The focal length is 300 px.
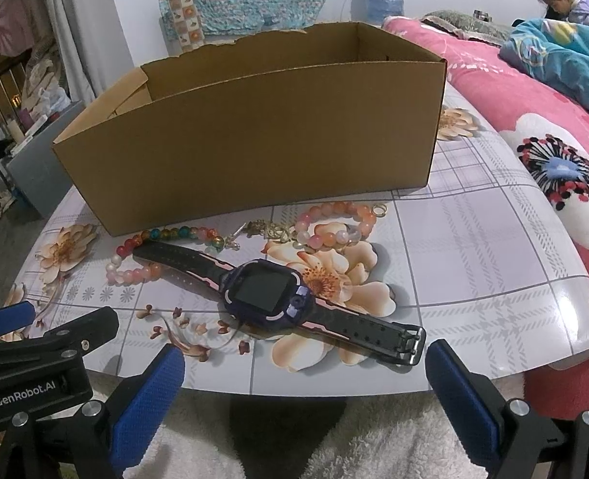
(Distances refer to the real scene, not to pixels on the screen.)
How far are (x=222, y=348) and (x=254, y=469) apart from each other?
0.549 ft

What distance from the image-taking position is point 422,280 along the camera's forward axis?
180 millimetres

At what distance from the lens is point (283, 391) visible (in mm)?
147

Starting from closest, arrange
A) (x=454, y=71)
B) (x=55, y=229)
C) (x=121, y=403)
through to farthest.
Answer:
(x=121, y=403) → (x=55, y=229) → (x=454, y=71)

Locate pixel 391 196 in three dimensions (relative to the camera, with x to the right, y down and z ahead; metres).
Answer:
(0.080, -0.036, 0.236)

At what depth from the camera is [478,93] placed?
1.107 feet

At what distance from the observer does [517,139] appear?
0.851 feet

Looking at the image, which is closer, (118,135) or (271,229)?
(118,135)

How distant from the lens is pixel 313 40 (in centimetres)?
31.3

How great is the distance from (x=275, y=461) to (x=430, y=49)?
2.442 feet

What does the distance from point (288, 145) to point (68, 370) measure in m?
0.183

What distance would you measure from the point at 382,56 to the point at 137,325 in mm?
329

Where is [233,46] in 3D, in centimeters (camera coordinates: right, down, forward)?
(-7.9, -24.8, 31.8)

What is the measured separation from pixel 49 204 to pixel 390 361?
172.8cm

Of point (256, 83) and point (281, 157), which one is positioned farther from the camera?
point (281, 157)

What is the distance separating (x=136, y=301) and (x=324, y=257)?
0.146 m

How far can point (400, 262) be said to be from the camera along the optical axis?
19.3 centimetres

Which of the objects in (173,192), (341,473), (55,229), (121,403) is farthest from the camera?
(55,229)

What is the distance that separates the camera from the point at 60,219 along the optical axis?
0.970 ft

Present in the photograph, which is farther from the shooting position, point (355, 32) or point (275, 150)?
point (355, 32)

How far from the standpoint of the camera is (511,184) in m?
0.210

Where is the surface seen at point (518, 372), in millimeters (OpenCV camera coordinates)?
(130, 74, 123)

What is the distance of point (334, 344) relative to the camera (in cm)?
16.1
